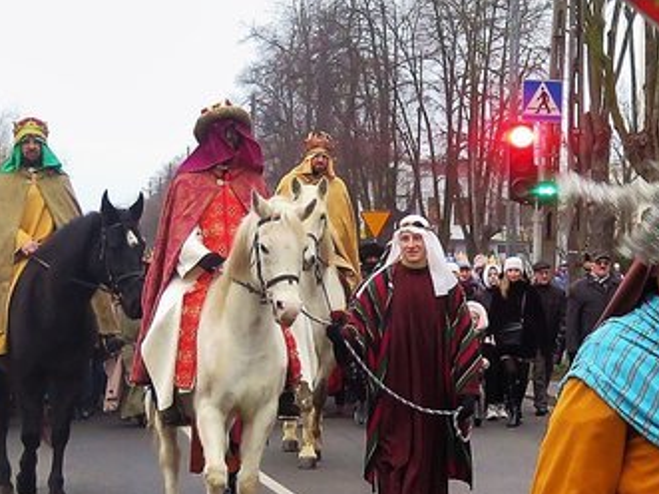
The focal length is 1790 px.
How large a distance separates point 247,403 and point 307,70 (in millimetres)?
40633

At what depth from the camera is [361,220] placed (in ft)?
110

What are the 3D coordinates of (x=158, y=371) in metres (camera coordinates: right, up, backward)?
(-1.05, -0.77, -11.07)

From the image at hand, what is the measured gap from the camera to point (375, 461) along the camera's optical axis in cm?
1048

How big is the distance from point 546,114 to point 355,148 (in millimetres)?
31868

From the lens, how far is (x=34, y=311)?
13437mm

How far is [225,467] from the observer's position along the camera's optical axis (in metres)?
10.3

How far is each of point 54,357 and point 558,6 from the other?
15.8 meters

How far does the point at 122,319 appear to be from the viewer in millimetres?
18127

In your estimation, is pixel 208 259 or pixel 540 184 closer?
pixel 540 184

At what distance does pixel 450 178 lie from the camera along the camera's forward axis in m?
46.8

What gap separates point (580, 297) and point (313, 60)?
3152 centimetres

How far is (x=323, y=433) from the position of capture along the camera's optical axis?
62.6 feet

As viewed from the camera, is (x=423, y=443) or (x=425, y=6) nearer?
(x=423, y=443)

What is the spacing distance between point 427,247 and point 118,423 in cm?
1075

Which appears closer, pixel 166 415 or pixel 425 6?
pixel 166 415

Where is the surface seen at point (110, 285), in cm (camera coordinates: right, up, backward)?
(-159, -29, -1315)

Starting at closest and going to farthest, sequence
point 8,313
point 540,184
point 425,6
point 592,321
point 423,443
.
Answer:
point 540,184 → point 423,443 → point 8,313 → point 592,321 → point 425,6

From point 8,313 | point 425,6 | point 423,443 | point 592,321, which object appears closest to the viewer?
point 423,443

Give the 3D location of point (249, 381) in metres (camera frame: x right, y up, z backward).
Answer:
(-0.46, -0.78, -10.38)

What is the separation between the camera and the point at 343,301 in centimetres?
1556

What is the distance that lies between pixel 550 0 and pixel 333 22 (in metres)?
17.1

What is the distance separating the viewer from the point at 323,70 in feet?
166
